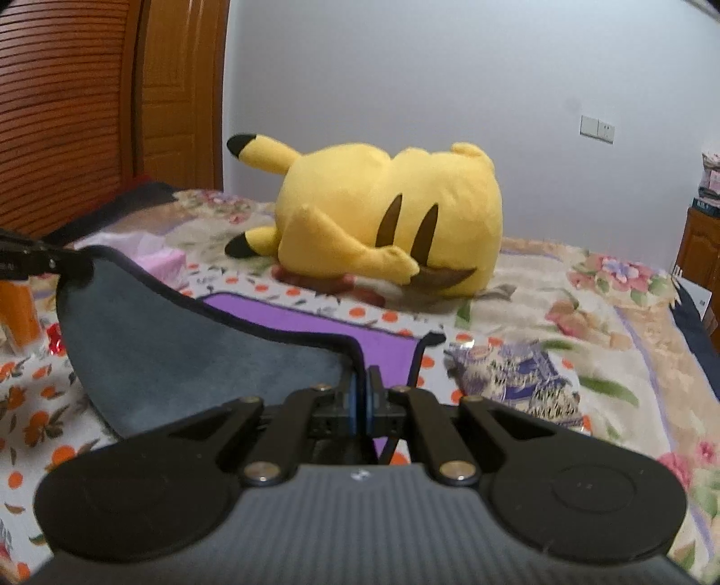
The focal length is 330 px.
what depth is point (x=440, y=79) at
(in m)
1.25 m.
distance camera point (x=404, y=336)
(in m)
I'd say 0.38 m.
What depth would a depth sensor at the camera report for point (x=323, y=341), in m?
About 0.17 m from the camera.
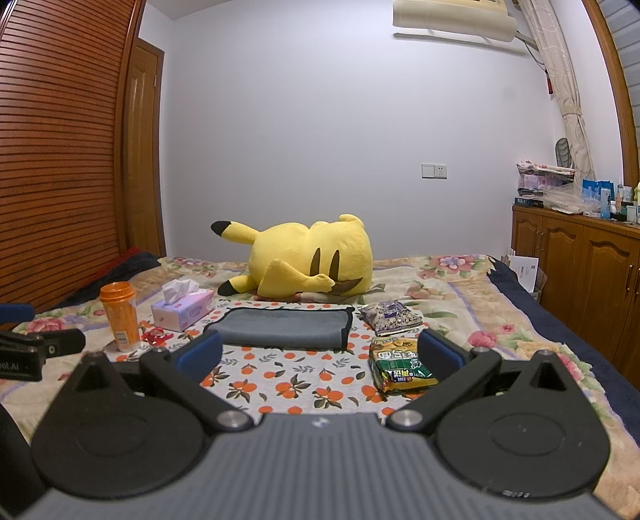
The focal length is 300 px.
what depth is point (x=75, y=227) at
(in m)
0.77 m.
distance camera point (x=125, y=178)
(in m)
I'd say 1.02 m.
What depth would a depth sensor at the camera report for point (x=161, y=171), in m?
About 2.02 m from the camera.
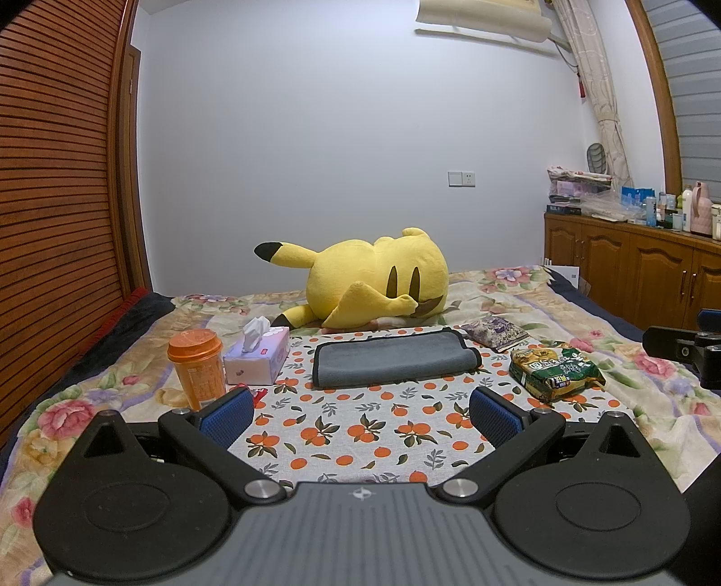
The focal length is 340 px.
what depth is point (x=489, y=256) at
(in m)
2.01 m.
distance camera point (x=331, y=397)
(in m)
I'd say 0.53 m.
What depth would a depth sensor at the camera report for point (x=100, y=172), in m?
About 0.71 m from the camera.
